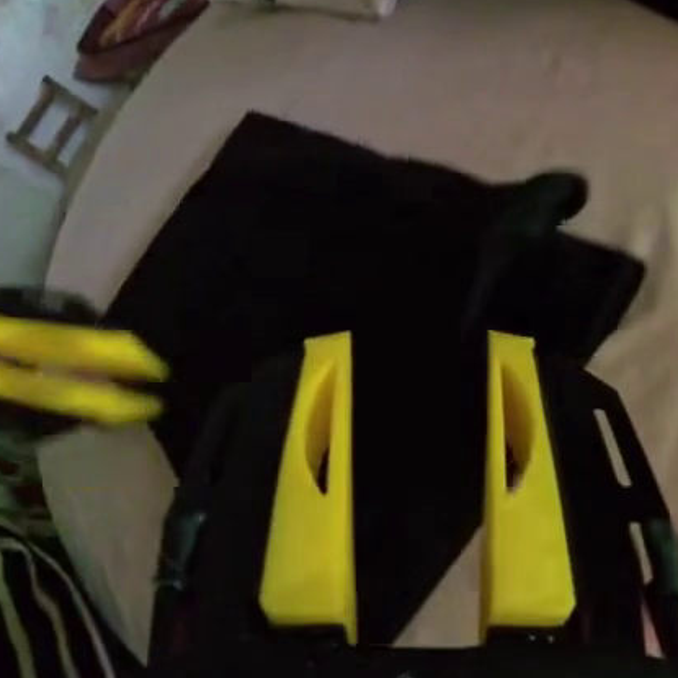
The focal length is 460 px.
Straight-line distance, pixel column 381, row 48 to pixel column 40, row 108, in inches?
104.4
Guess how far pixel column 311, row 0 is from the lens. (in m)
0.592
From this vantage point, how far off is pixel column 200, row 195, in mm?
560
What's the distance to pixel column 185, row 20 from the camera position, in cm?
139.2
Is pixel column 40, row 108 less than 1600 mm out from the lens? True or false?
False.
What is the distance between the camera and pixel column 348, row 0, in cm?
53.1
